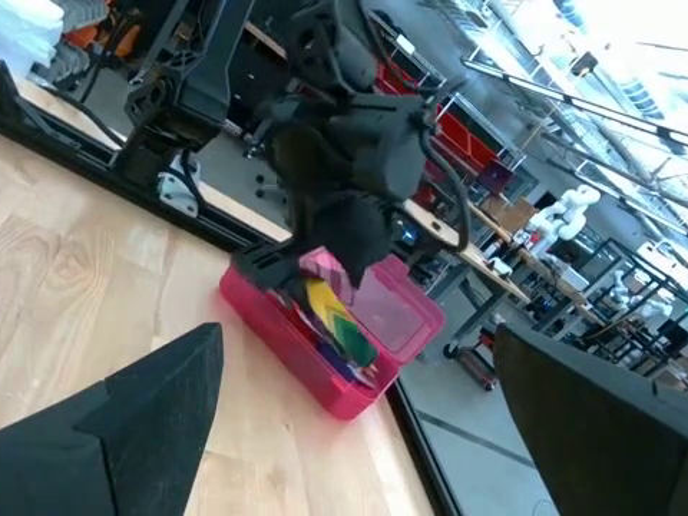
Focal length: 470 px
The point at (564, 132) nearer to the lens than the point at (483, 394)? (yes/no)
no

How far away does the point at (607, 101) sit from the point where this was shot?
I'd say 4.77 m.

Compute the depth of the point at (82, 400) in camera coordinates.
It's roughly 0.07 m from the lens.

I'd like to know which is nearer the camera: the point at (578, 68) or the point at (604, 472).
The point at (604, 472), I think.

